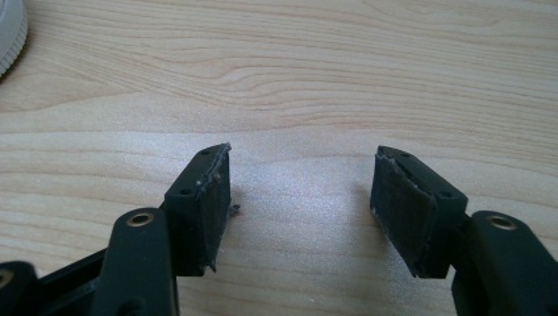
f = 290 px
Q: What is the distance between the camera and point (x=425, y=82)? Round it.
A: 5 inches
Q: Any idea how far the table at (x=329, y=65) is from point (x=312, y=274)? Round it.
A: 4 inches
Q: which one is more distant point (x=312, y=274) or the table at (x=329, y=65)
A: the table at (x=329, y=65)
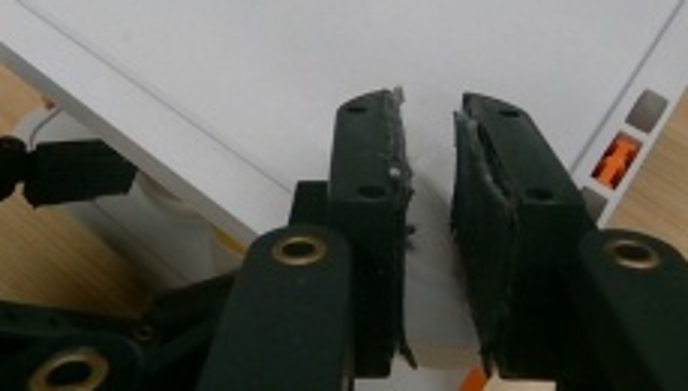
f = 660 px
Q: What is the distance between the camera and point (x=476, y=157)? Round it.
A: 3 inches
Q: Any idea how far point (x=554, y=200) is from point (x=181, y=130)? Round it.
A: 3 inches
Q: which one is more distant point (x=268, y=28) or point (x=554, y=200)
A: point (x=268, y=28)
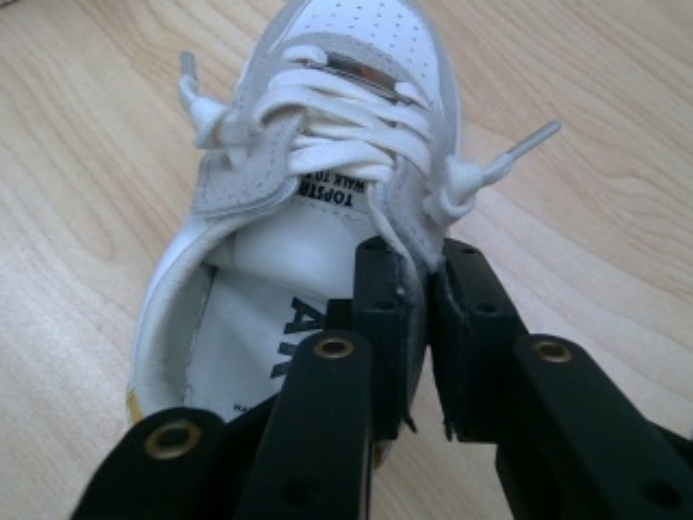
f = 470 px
Q: What is the distance between the camera and the white shoe at (x=297, y=206)? Round it.
A: 4 inches
Q: Any idea how far the white shoe at (x=297, y=206) is from point (x=254, y=304)? Round it.
A: 1 inch
Q: which one is more distant point (x=254, y=304) or point (x=18, y=74)
A: point (x=18, y=74)
